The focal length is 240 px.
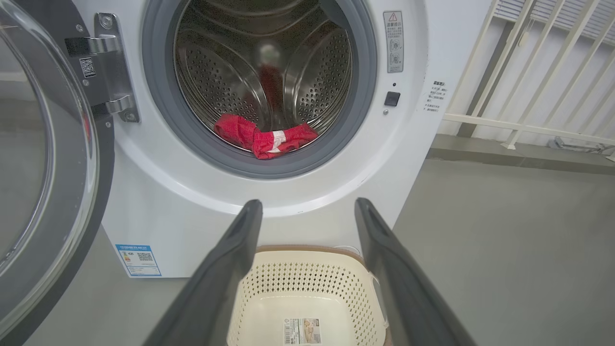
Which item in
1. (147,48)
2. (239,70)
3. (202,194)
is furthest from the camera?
(239,70)

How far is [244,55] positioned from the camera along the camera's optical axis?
58.0 cm

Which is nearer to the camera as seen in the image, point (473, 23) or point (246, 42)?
point (473, 23)

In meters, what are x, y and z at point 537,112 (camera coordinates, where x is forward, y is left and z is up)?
(1.244, -1.294, 0.315)

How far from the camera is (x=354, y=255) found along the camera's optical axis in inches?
19.26

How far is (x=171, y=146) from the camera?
14.58 inches

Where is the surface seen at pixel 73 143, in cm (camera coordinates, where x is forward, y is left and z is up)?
(23.7, 24.9, 2.7)

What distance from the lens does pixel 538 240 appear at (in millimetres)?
804

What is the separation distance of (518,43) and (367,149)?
1.263m

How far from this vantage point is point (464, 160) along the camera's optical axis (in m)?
1.283

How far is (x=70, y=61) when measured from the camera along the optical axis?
0.224 meters

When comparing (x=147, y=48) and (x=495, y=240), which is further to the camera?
(x=495, y=240)

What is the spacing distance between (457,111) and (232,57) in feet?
4.297

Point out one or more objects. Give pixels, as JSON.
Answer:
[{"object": "perforated steel drum", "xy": [215, 81]}]

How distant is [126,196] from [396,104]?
0.480 meters

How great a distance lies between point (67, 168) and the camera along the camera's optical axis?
0.237 meters

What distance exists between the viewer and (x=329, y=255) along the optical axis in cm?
50.5

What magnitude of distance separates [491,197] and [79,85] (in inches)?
52.38
